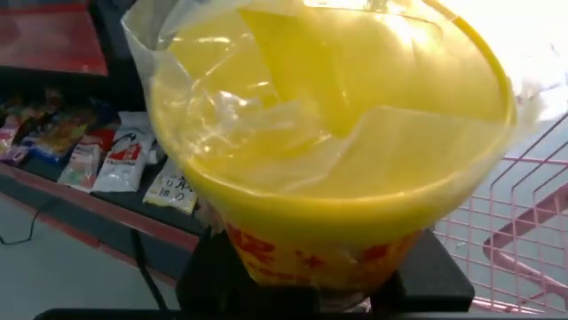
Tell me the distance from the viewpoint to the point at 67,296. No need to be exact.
Somewhere near 1.08 m.

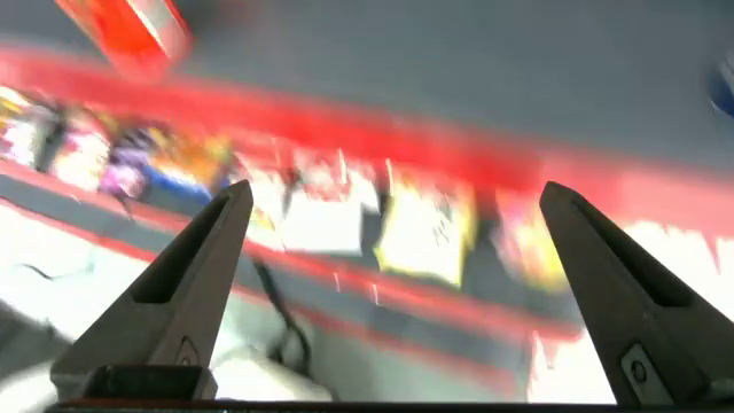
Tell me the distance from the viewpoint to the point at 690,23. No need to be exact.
Somewhere near 0.23 m.

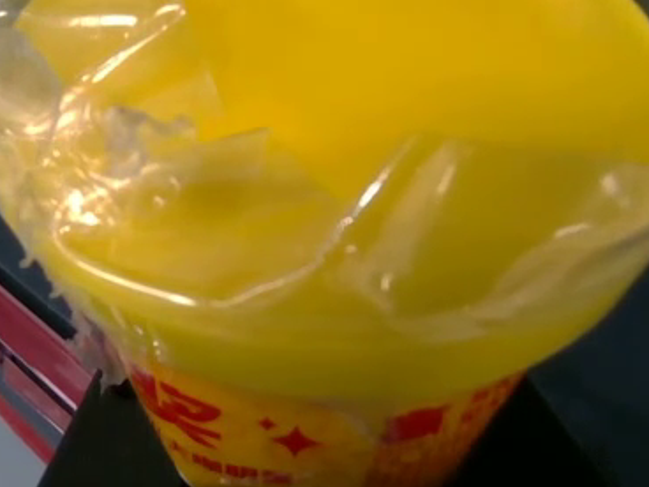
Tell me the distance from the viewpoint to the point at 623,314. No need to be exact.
Somewhere near 0.34 m.

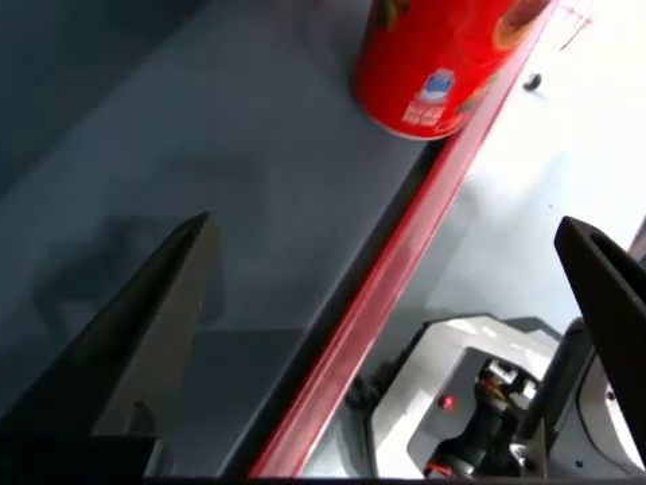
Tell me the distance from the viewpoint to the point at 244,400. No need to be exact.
Somewhere near 0.17 m.

